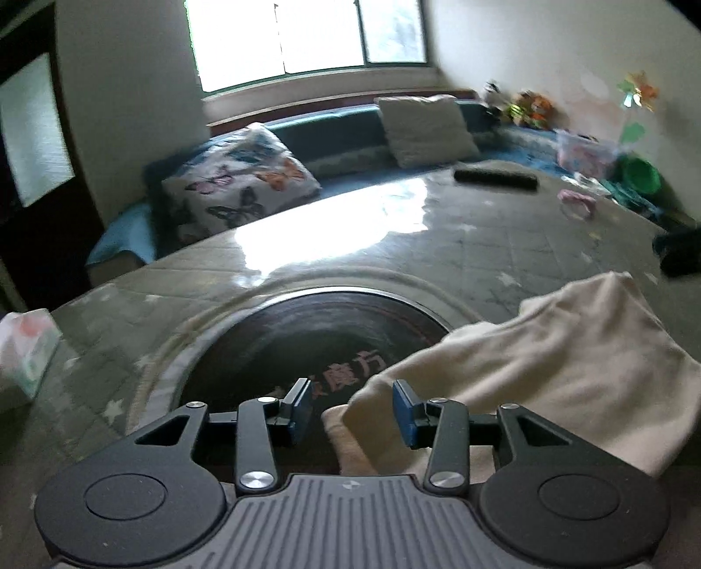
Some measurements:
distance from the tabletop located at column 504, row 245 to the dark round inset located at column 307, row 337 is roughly 24.5cm
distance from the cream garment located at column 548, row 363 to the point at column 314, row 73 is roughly 267.1cm
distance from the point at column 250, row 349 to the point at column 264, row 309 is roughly 5.2cm
